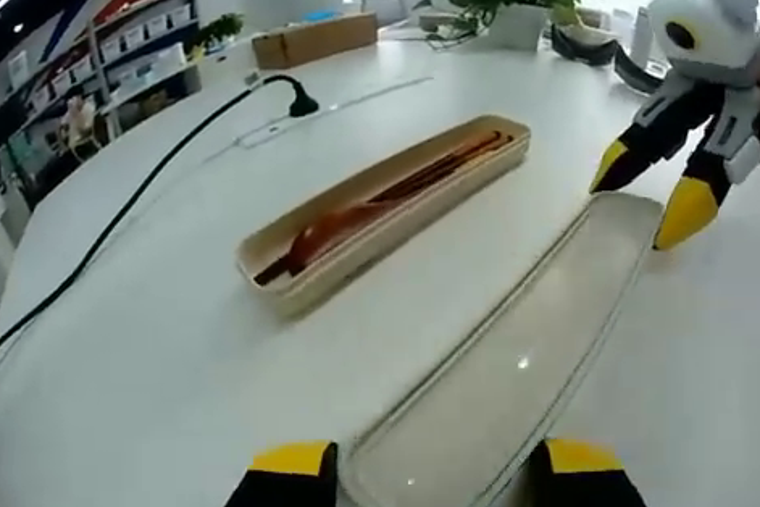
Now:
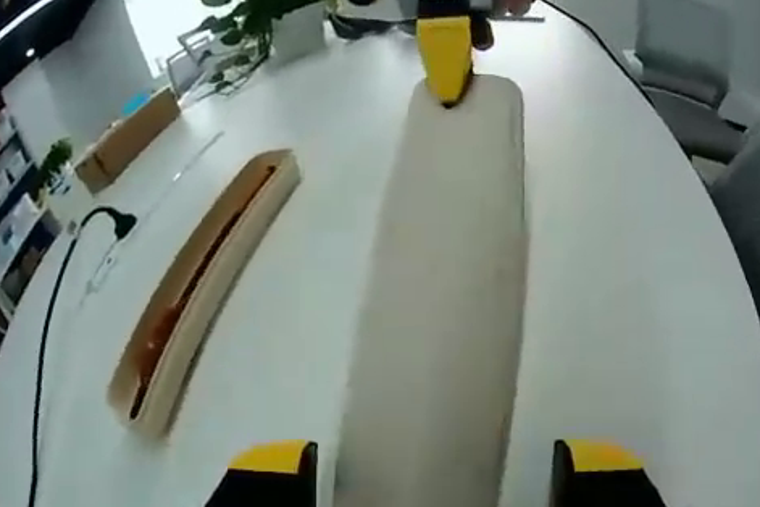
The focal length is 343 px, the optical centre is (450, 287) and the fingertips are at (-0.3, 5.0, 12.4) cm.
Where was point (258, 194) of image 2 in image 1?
[487, 152]
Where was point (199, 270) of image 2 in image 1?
[397, 188]
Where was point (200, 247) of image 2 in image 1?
[404, 168]
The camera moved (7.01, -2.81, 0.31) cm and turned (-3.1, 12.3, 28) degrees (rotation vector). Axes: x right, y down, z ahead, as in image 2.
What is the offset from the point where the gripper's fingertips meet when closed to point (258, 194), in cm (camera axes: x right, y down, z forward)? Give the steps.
In image 1: (487, 152)
Lens distortion: too large to triangulate
Depth by eye ~ 21.6 cm
Right of the camera ~ -14.0 cm
Down from the camera ~ -6.8 cm
Offset = (right, down, depth) - fingertips = (-14.0, -6.8, 21.6) - (-0.3, 5.0, 12.4) = (-13.7, -11.8, 9.2) cm
Between the fingers? no
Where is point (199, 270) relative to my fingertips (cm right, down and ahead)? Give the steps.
In image 1: (397, 188)
Lens distortion: too large to triangulate
Depth by eye ~ 19.5 cm
Right of the camera ~ -17.8 cm
Down from the camera ~ -1.2 cm
Offset = (right, down, depth) - fingertips = (-17.8, -1.2, 19.5) - (-0.3, 5.0, 12.4) = (-17.5, -6.2, 7.1) cm
Between the fingers? no
